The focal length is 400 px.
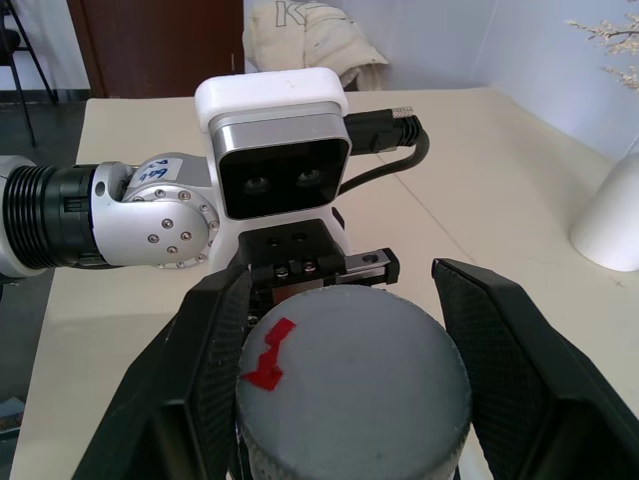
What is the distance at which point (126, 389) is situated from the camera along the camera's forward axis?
6.1 cm

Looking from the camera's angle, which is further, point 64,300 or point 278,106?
point 64,300

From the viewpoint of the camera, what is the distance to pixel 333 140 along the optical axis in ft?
0.395

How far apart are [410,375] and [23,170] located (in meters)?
0.221

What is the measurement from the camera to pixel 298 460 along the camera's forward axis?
0.066m

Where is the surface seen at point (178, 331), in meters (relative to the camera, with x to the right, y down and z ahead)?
(-0.023, 0.016, 0.068)

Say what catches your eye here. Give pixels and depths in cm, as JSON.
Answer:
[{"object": "ribbed grey lid", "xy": [349, 385], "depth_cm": 7.5}]

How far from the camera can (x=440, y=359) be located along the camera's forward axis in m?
0.080

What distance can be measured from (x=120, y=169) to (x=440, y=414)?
20.6 centimetres

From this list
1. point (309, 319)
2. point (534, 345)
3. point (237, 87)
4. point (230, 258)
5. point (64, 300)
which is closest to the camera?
point (534, 345)

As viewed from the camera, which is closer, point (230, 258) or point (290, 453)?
point (290, 453)

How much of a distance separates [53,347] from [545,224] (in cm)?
52.8

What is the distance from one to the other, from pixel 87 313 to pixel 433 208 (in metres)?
0.383

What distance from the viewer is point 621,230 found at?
1.373 feet

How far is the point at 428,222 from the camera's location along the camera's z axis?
464 millimetres

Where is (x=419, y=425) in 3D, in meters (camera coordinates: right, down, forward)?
(0.019, 0.034, 0.070)

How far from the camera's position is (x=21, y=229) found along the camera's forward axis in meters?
0.196

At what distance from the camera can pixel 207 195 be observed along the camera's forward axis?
0.210 m
